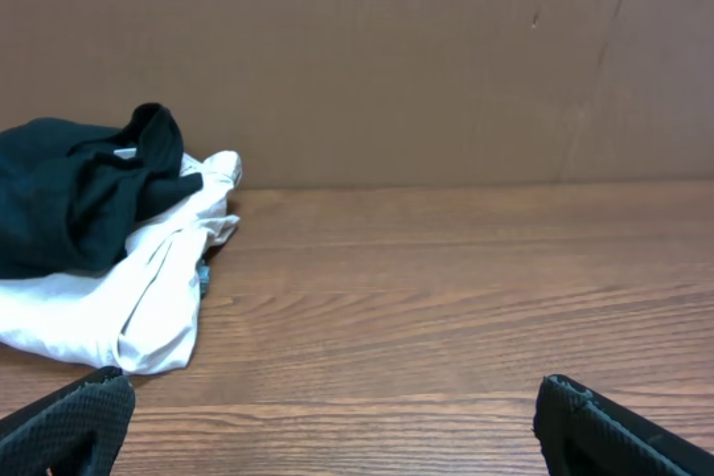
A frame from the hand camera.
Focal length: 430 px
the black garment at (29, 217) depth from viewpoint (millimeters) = 305
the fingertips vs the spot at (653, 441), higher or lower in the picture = higher
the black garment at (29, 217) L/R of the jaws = left
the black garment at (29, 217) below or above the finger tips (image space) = above
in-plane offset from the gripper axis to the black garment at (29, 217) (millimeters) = 218 to the left / 48 down
